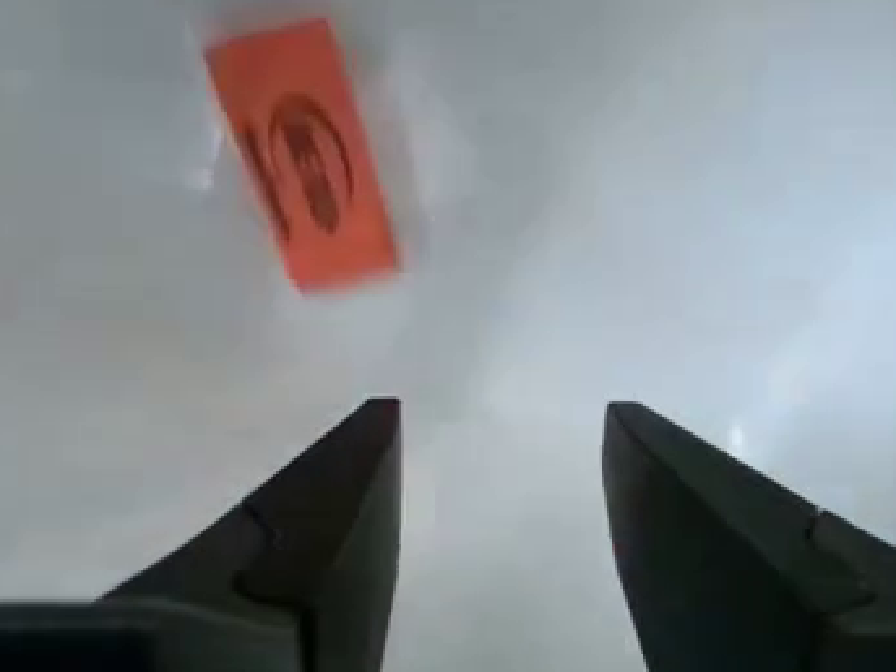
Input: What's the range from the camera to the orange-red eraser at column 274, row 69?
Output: 13.6 cm.
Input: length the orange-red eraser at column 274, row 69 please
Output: 4.7 cm.
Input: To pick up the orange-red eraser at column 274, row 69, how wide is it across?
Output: 2.1 cm.
